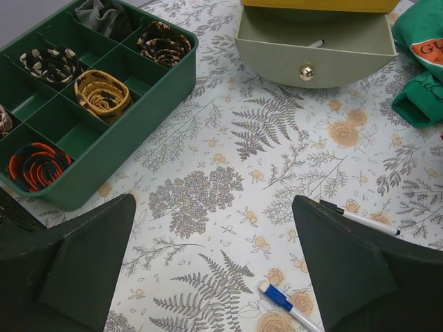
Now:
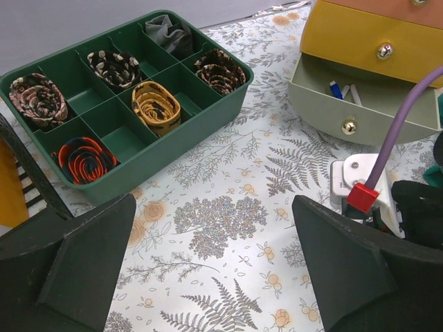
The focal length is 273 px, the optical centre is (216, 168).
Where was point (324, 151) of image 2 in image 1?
[289, 104]
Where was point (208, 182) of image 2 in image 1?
[176, 161]
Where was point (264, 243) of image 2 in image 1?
[244, 209]
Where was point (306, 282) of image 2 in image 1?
[293, 237]
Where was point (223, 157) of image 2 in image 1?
[188, 132]
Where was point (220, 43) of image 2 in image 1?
[162, 17]
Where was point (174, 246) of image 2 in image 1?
[155, 232]
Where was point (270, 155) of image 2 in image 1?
[235, 120]
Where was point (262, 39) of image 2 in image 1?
[206, 3]
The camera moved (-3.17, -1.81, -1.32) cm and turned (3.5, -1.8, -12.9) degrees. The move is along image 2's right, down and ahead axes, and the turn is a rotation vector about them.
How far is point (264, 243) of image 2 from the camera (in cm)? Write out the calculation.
In image 1: (244, 209)
Lens distortion: small
Corrected for the turn = (244, 209) rotated by (-3.5, 1.8, 12.9) degrees = (241, 233)
Disparity in x = 241 − 264 = -23 px
Pixels from centre = 241 − 216 = 25 px
Depth = (focal length × move right − pixels from centre × move ahead) / disparity = (273 × (-3.17) − 25 × (-1.32)) / (-23) = (-865.41 − (-33)) / (-23) = -832.41 / (-23) = 36.2 cm
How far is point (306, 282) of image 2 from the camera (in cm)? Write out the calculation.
In image 1: (293, 237)
Lens distortion: small
Corrected for the turn = (293, 237) rotated by (-3.5, 1.8, 12.9) degrees = (284, 273)
Disparity in x = 284 − 306 = -22 px
Pixels from centre = 284 − 216 = 68 px
Depth = (focal length × move right − pixels from centre × move ahead) / disparity = (273 × (-3.17) − 68 × (-1.32)) / (-22) = (-865.41 − (-89.76)) / (-22) = -775.65 / (-22) = 35.3 cm
